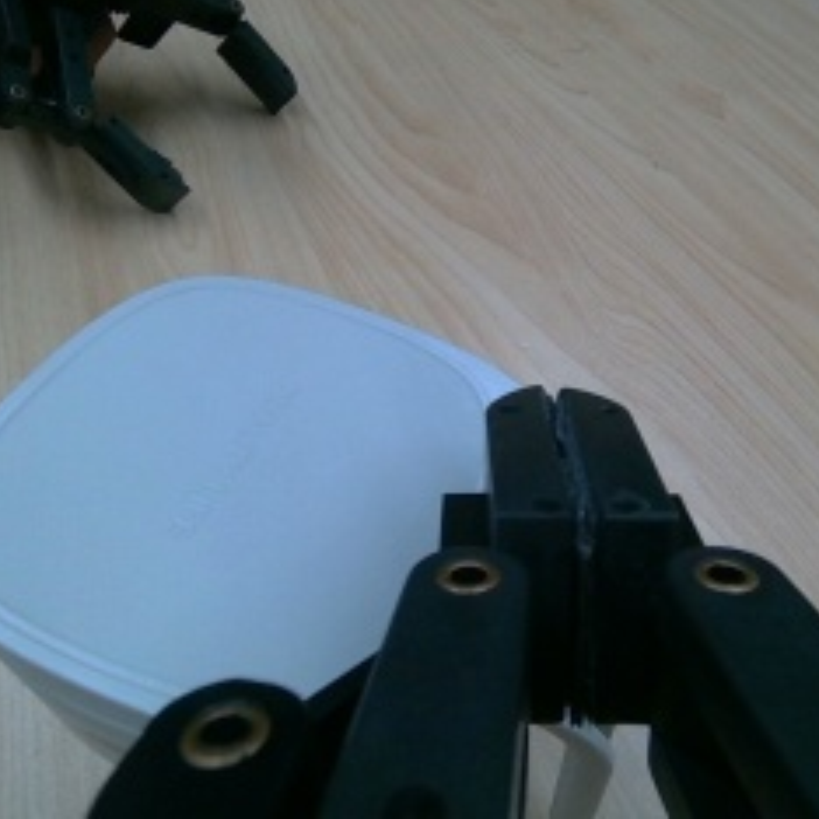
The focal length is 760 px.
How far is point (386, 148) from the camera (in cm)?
37.8
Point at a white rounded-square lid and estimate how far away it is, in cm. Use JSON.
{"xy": [183, 512], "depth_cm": 12.2}
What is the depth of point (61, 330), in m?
0.29
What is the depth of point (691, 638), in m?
0.07
